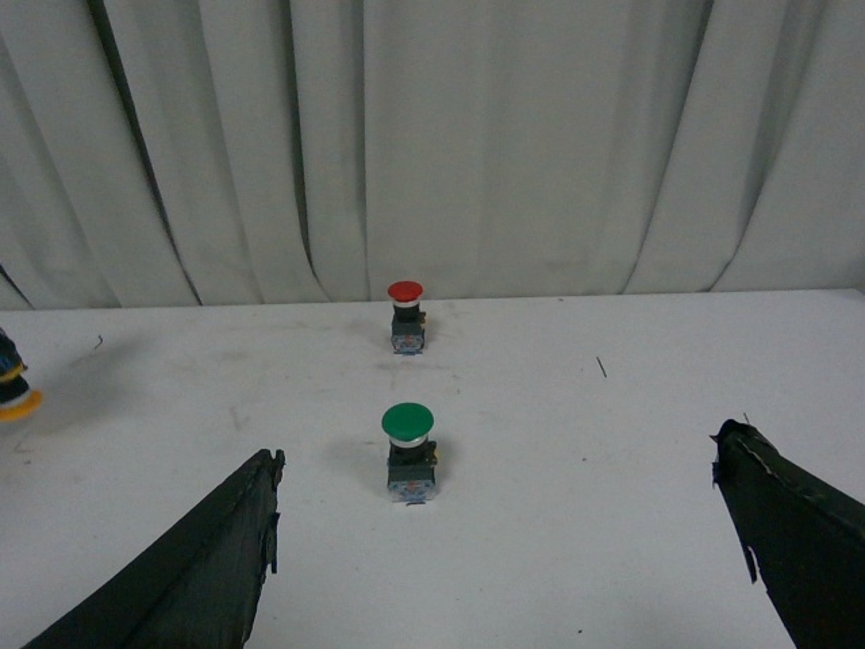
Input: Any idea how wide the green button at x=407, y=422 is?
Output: Around 0.037 m.
